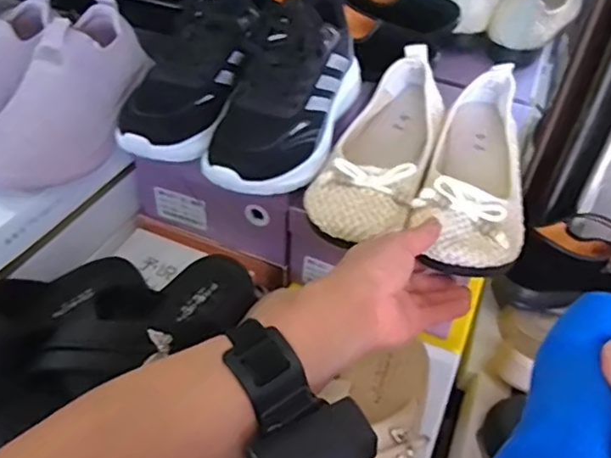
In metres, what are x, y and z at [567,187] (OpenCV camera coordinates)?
(0.302, -0.048, 0.701)

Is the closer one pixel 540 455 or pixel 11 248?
pixel 540 455

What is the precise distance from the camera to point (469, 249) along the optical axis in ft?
1.536

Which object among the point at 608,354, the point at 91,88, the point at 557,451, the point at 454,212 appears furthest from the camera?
the point at 91,88

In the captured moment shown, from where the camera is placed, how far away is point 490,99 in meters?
0.629

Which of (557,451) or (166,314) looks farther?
(166,314)

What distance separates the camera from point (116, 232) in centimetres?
65.4

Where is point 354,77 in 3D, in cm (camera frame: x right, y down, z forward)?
(5.0, -15.6, 61.8)

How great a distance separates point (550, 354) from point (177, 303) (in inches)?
12.38

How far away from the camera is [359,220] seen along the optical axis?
1.578 ft

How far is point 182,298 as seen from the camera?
54.3 centimetres

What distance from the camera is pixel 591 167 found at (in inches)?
26.67

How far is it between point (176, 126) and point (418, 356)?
29.5cm

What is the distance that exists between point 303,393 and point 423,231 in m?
0.171

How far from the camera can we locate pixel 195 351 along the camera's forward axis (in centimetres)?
33.9

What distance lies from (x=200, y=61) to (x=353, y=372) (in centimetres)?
31.1

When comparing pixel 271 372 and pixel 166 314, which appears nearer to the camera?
pixel 271 372

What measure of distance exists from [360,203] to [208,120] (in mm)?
163

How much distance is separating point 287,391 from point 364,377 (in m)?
0.177

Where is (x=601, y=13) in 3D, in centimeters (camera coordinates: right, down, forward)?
(29.0, -21.1, 59.9)

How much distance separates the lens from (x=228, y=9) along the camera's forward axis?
55.9cm

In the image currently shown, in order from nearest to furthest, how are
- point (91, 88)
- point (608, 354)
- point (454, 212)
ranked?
point (608, 354) < point (454, 212) < point (91, 88)

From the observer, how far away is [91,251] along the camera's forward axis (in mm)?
625
